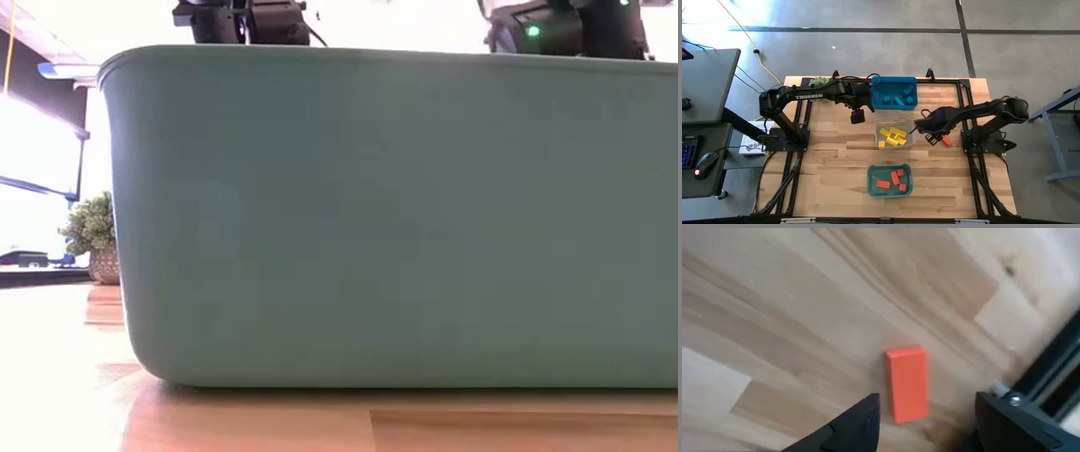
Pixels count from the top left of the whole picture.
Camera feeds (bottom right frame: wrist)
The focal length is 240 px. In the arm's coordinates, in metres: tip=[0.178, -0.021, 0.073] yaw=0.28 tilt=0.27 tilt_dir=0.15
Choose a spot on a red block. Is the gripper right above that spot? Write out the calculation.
Red block: at (908, 387)
Where the gripper would land: (890, 342)
Error right in the image ≈ 0.011 m
Error up in the image ≈ -0.033 m
Image right, in the arm's axes = (cos(yaw), sin(yaw)) = (cos(0.28), sin(0.28)) = (0.961, 0.276)
Image up, in the arm's axes = (-sin(yaw), cos(yaw)) = (-0.276, 0.961)
Move = error right × image right + error up × image up = 0.011 × (0.961, 0.276) + (-0.033) × (-0.276, 0.961) = (0.020, -0.029) m
New position = tip + move = (0.178, -0.021) + (0.020, -0.029) = (0.198, -0.050) m
Distance to move = √(0.020² + (-0.029)²) = 0.035 m
Lined up (within 0.02 m)? 0.035 ≥ 0.02, so no
